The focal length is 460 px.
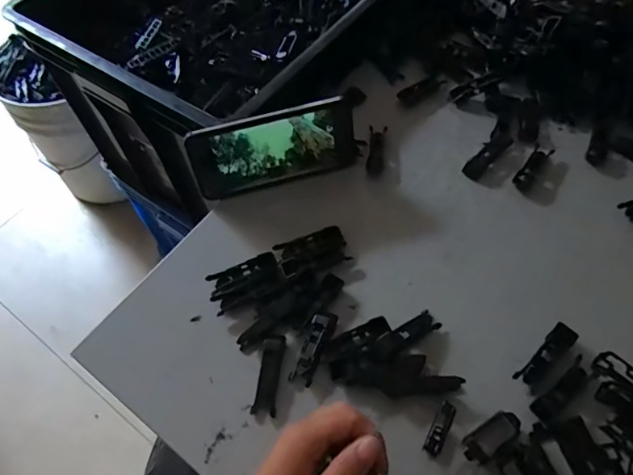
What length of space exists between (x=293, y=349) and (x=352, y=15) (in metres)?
0.385

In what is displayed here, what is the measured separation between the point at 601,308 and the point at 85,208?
47.90 inches

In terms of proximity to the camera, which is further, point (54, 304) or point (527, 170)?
point (54, 304)

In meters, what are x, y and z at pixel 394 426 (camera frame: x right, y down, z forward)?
(0.062, 0.151, 0.372)

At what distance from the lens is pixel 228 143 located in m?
0.456

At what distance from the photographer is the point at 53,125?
100.8cm

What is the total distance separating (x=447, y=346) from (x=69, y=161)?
3.364ft

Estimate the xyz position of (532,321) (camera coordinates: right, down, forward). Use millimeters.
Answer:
(189, 74, 409)

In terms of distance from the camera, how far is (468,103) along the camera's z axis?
1.814 feet

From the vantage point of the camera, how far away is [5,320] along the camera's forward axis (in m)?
0.944

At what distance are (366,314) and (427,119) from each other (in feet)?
0.854

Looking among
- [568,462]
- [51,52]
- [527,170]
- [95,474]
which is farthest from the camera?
[95,474]

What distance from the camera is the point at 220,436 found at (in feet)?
1.226

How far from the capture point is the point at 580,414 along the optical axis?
14.46 inches

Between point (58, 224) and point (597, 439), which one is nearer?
point (597, 439)

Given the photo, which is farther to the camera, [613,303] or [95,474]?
[95,474]

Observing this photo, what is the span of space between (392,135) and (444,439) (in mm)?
325

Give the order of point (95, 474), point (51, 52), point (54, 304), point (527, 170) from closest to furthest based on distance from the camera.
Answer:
point (527, 170), point (51, 52), point (95, 474), point (54, 304)

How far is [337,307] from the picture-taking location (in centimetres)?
42.6

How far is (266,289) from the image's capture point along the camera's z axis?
17.03 inches

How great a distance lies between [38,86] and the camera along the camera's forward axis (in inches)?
37.01

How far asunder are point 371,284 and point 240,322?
12.8 centimetres

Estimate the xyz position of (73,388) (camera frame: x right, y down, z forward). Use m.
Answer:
(-0.497, 0.310, 0.938)
